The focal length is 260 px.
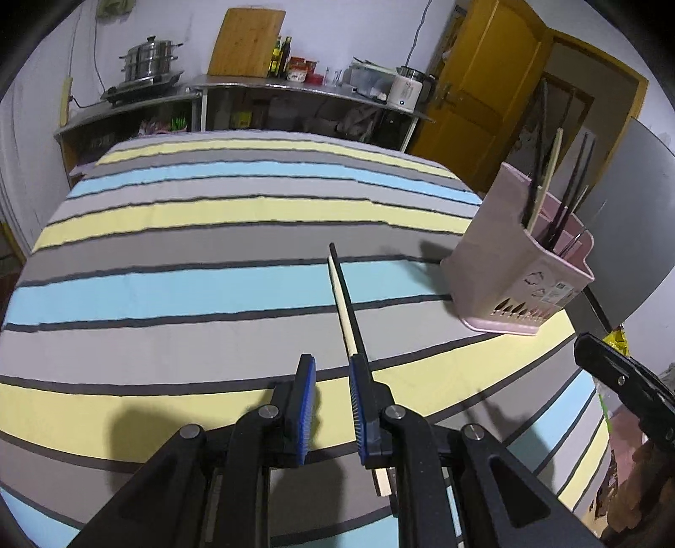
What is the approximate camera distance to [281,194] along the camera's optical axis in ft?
0.928

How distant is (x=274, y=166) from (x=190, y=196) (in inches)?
5.18

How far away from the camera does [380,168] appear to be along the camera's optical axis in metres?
0.415

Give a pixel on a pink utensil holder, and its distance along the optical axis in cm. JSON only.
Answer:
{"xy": [519, 274], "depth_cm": 17.6}

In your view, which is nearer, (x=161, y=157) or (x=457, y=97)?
(x=161, y=157)

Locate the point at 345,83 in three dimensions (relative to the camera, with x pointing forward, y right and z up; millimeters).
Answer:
(1110, 65, 1190)

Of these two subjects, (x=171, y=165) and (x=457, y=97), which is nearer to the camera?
(x=171, y=165)

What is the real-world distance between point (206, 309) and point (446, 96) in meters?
1.564

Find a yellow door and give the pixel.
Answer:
(485, 76)

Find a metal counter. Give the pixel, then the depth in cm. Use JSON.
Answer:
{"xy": [295, 89], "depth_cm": 79.3}

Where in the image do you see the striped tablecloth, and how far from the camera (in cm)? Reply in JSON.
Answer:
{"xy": [211, 253], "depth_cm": 20.6}

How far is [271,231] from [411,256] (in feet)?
0.487

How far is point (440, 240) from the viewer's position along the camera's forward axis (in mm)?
312

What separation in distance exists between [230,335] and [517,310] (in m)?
0.261

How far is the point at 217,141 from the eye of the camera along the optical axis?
0.352 meters

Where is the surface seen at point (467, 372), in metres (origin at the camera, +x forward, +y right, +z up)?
(0.195, 0.114, -0.067)

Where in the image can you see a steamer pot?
(148, 59)

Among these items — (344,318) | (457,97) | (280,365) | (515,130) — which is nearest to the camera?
(280,365)

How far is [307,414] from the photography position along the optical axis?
8.3 centimetres

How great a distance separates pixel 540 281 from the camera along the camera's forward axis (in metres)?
0.178

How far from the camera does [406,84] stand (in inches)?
34.93

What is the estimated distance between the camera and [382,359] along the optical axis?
7.29 inches
